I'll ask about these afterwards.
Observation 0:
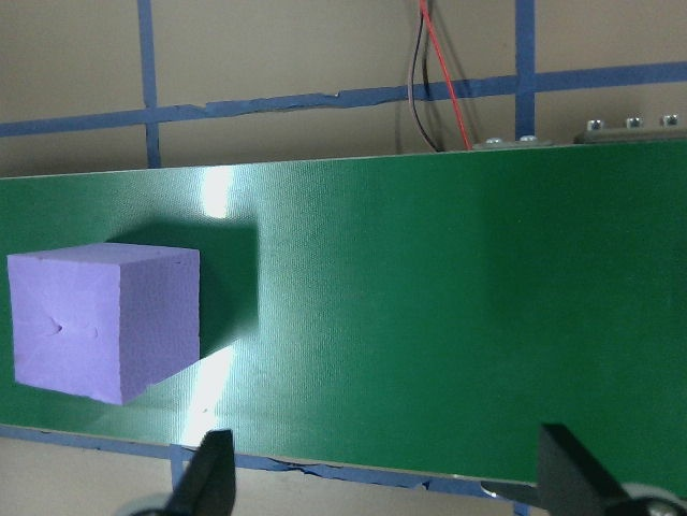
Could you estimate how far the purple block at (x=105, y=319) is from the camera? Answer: 21.0 cm.
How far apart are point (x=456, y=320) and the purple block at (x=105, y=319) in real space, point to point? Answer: 15.3 cm.
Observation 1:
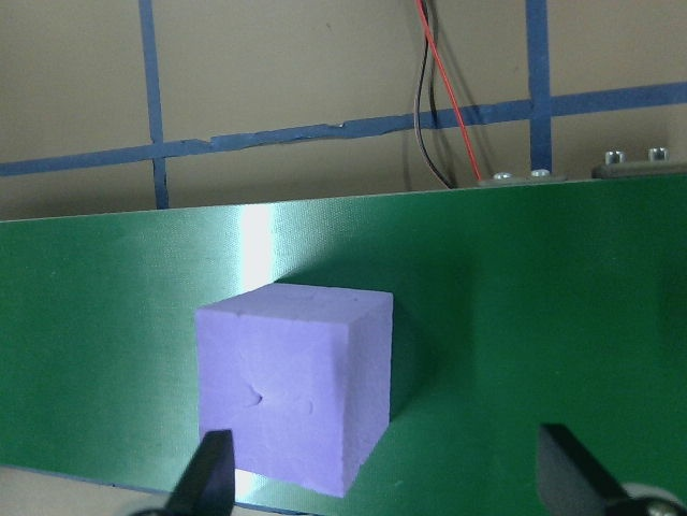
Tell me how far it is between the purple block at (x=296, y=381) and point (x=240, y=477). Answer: 10.7 cm.
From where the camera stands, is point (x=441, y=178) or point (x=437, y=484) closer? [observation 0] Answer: Point (x=441, y=178).
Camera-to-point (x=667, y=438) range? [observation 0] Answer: 21.0 cm.
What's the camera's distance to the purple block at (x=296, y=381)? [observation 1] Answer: 17.1 cm.
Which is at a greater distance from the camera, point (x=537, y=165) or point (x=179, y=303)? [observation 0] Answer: Point (x=179, y=303).
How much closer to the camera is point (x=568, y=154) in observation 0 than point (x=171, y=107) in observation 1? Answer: 11.4 cm.
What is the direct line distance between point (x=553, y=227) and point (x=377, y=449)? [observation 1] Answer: 12.4 cm.
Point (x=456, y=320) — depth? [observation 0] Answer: 22.8 cm.
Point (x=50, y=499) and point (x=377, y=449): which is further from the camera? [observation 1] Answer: Point (x=50, y=499).
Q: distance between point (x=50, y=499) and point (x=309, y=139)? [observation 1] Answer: 36.0 cm.
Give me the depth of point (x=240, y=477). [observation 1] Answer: 24.6 cm.
